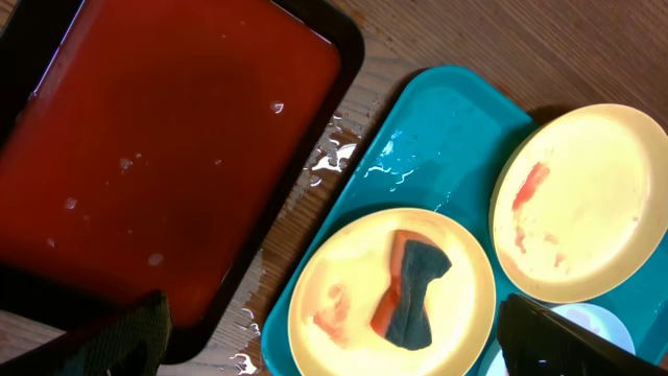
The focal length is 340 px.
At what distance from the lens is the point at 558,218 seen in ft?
1.071

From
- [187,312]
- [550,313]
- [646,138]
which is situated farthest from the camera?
[646,138]

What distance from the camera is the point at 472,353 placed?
0.311m

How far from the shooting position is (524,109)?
31.5cm

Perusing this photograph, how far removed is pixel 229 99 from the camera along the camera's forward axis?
253mm

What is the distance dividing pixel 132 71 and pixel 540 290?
39.4 centimetres

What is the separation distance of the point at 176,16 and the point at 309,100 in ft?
0.359

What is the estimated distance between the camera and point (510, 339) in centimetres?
8.9

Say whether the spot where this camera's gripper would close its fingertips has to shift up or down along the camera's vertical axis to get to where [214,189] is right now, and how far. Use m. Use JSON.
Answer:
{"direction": "up", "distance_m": 0.034}

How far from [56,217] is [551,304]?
0.434 m

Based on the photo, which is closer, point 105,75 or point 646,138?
point 105,75

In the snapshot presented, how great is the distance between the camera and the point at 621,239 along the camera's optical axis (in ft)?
1.098

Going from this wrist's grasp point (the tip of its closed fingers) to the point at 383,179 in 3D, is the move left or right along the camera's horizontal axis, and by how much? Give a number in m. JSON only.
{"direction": "right", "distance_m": 0.042}

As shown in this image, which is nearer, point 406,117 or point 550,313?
point 550,313

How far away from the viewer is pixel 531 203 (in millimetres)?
315

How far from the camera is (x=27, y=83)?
217 mm

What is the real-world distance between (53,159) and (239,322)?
181 millimetres

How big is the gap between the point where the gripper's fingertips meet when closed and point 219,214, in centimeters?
19.0

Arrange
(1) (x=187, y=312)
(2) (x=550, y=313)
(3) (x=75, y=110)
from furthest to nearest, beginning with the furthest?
1. (1) (x=187, y=312)
2. (3) (x=75, y=110)
3. (2) (x=550, y=313)

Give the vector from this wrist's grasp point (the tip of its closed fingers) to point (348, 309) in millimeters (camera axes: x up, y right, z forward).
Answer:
(-71, 12, 201)

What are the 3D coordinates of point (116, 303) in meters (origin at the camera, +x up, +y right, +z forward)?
(-0.086, -0.165, 0.252)

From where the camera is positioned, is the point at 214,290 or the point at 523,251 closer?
the point at 214,290

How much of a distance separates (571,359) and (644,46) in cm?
41.4

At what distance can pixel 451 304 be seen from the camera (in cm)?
31.5

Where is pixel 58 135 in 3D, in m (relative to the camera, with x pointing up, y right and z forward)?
(0.037, -0.190, 0.231)

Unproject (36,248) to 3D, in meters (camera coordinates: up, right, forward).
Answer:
(-0.041, -0.211, 0.236)

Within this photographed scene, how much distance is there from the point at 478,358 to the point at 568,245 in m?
0.143
